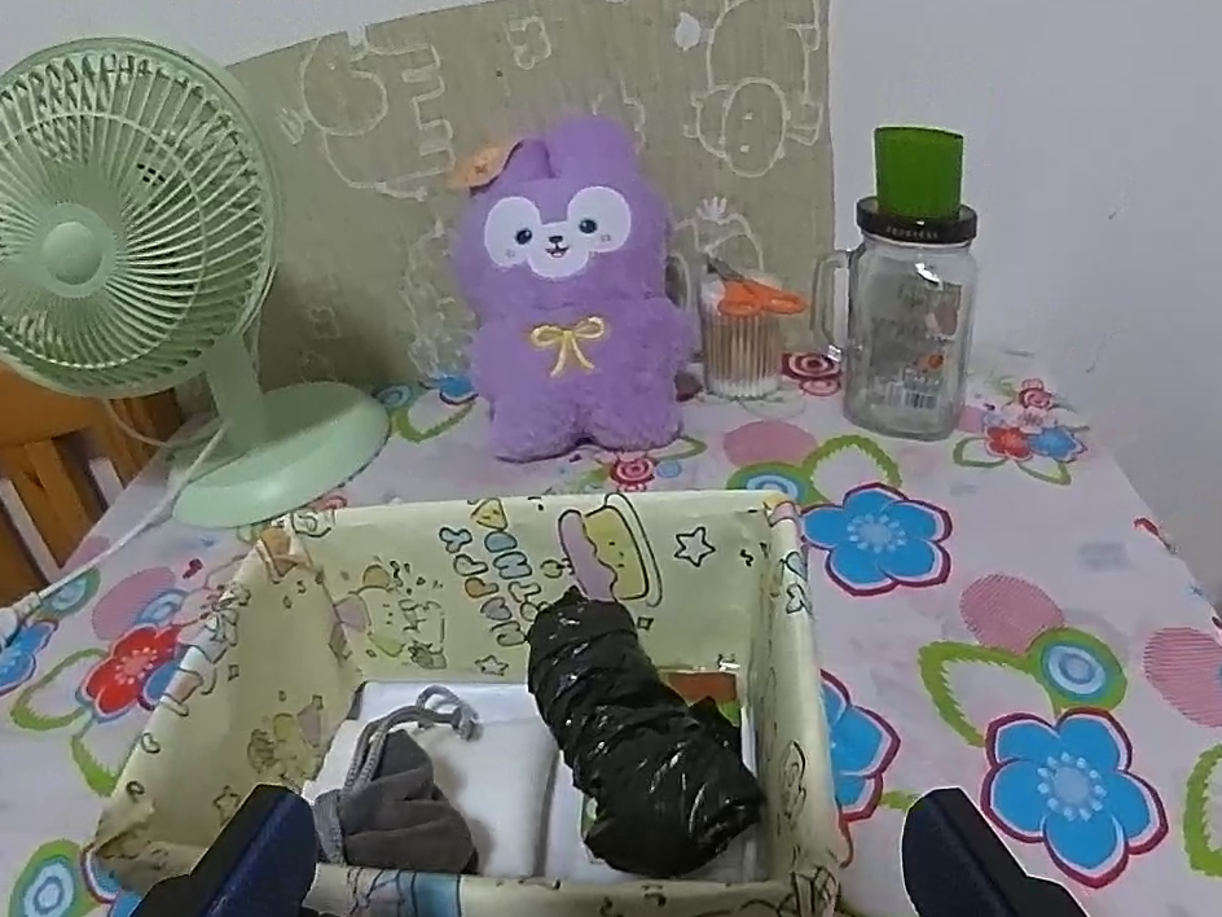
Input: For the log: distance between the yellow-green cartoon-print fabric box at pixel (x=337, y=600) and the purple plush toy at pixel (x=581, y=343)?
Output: Straight line: 0.226 meters.
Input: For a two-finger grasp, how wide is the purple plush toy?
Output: 0.121 meters wide.
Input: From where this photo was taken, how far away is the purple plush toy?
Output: The depth is 0.455 meters.
